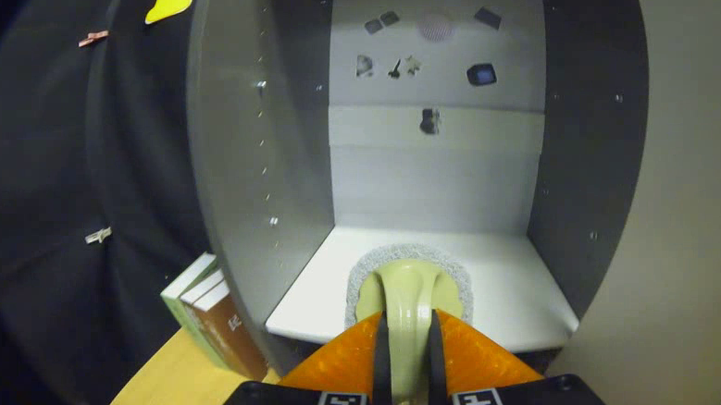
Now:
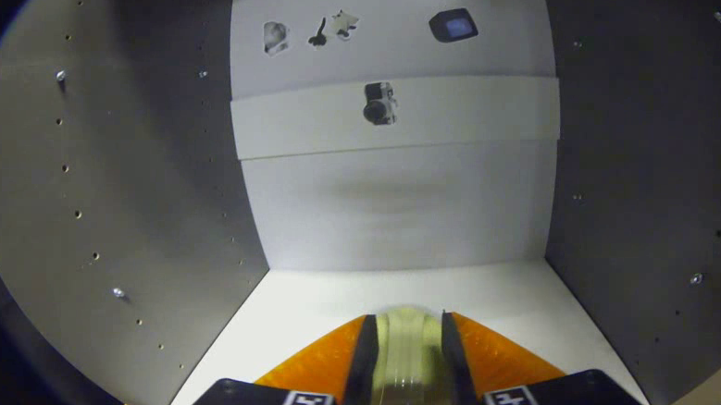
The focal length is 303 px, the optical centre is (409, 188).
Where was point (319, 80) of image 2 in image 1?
[393, 102]
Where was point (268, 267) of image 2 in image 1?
[335, 224]
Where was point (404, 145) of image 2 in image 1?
[442, 149]
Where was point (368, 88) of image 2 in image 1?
[425, 111]
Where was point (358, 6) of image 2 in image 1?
[422, 53]
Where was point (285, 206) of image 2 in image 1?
[357, 181]
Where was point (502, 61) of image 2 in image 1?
[510, 101]
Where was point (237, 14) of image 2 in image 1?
[334, 41]
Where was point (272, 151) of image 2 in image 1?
[354, 143]
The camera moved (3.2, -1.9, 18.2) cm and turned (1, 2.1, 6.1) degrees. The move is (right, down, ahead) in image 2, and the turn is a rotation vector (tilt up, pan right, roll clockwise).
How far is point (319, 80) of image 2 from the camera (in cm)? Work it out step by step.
Same point in image 1: (393, 102)
Lens distortion: too large to triangulate
Depth ≈ 27.9 cm
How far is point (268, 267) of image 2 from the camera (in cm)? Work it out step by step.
Same point in image 1: (335, 224)
Lens distortion: too large to triangulate
Depth ≈ 34.4 cm
